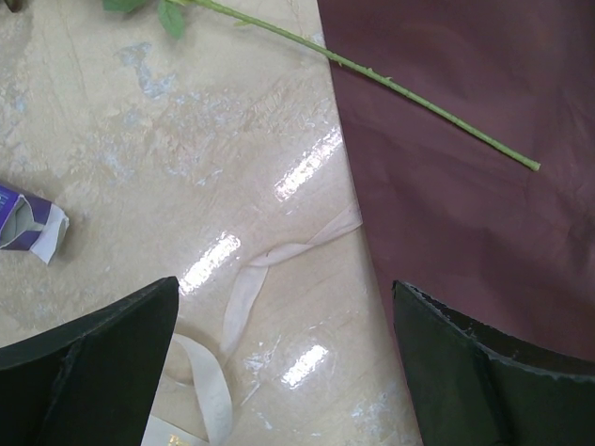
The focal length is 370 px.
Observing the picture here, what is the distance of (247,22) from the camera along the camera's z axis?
32.4 cm

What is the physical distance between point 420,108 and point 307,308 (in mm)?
212

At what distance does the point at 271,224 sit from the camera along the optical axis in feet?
1.10

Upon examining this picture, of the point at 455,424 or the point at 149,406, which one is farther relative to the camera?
the point at 149,406

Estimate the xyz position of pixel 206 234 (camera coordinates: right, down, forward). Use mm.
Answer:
(-82, 11, 333)

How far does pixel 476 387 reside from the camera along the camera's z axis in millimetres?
77

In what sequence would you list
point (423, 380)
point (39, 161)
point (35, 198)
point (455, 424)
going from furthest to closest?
point (39, 161) → point (35, 198) → point (423, 380) → point (455, 424)

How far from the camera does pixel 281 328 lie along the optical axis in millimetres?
331

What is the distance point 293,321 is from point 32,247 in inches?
9.50

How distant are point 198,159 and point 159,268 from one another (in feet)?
0.34

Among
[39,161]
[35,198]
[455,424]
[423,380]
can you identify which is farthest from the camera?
[39,161]

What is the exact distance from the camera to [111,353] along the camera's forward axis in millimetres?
95

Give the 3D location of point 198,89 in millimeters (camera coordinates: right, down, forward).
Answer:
(-90, -122, 337)

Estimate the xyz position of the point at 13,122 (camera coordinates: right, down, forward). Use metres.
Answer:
(-0.257, -0.091, 0.333)

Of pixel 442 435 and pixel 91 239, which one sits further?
pixel 91 239

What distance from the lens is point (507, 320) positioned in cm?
32.5

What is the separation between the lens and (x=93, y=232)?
0.33 metres

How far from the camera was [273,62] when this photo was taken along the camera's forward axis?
339mm

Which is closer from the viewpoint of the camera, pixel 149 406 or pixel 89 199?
pixel 149 406

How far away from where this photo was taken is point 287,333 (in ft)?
1.09

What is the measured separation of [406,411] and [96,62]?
42.8 centimetres

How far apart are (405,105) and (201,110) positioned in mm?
188

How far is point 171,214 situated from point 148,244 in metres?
0.03
